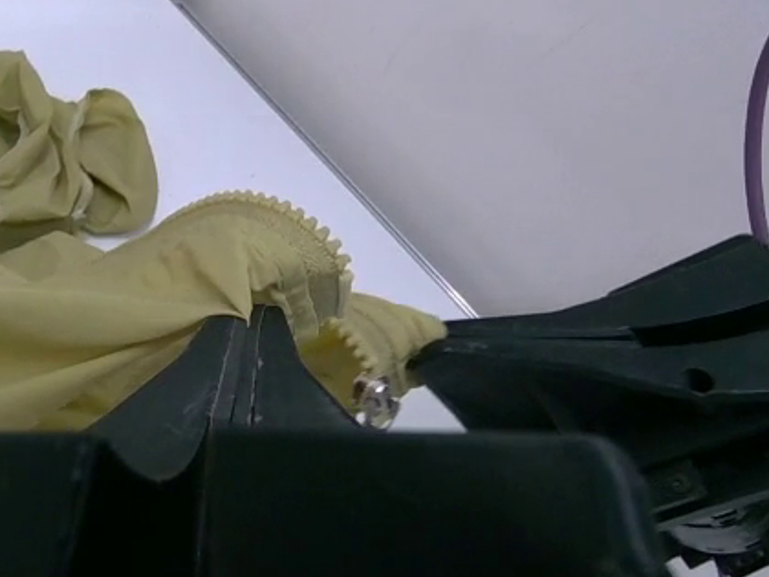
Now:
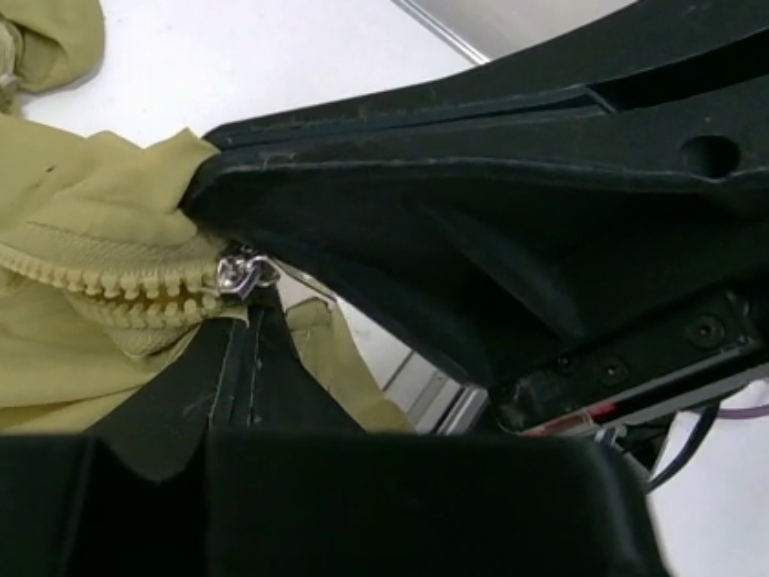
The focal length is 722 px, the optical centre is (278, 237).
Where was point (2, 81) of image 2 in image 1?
[76, 215]
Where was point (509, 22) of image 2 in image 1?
[478, 270]
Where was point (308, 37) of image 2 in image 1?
hidden
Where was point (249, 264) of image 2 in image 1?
moved
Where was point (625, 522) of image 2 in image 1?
on the gripper
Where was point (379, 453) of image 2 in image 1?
on the gripper
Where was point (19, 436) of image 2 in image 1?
on the gripper
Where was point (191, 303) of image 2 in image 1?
moved
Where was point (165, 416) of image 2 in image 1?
on the gripper
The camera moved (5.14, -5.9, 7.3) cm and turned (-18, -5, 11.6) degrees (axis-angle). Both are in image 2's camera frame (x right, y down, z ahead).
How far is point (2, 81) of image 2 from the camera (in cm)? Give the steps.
Match in image 1: (76, 215)
Lens distortion: small
Without the rotation = (76, 215) rotated by (18, 5, -11.6) degrees = (110, 20)
Parallax in x = 110 - 2 = 108 px
Pixels from centre = 110 - 278 = -168 px
Depth = (focal length * move right - pixels from centre * move ahead) / parallax = (722 * 5.14 - (-168) * 7.3) / 108 = (3711.08 - (-1226.4)) / 108 = 4937.48 / 108 = 45.7 cm
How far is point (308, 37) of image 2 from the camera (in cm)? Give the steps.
Match in image 1: hidden, so can't triangulate
Estimated depth ≈ 59.8 cm
